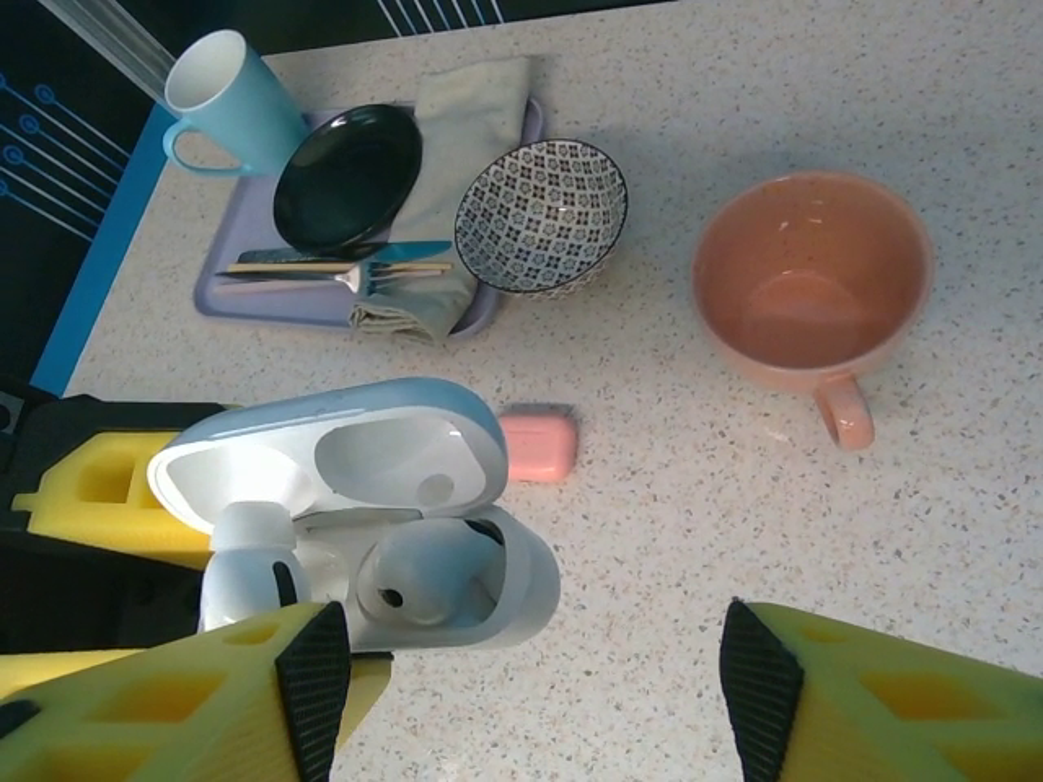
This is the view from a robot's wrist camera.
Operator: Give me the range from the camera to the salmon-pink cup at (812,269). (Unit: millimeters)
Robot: Around 389 mm
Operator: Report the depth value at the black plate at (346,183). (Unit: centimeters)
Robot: Around 54.8 cm
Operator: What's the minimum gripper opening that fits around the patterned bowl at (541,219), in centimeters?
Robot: Around 10.5 cm
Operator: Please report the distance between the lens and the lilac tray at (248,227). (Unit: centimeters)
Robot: Around 59.3 cm
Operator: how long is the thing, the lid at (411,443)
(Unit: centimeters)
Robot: Around 5.6 cm
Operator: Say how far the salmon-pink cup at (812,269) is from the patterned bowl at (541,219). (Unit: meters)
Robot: Around 0.188 m
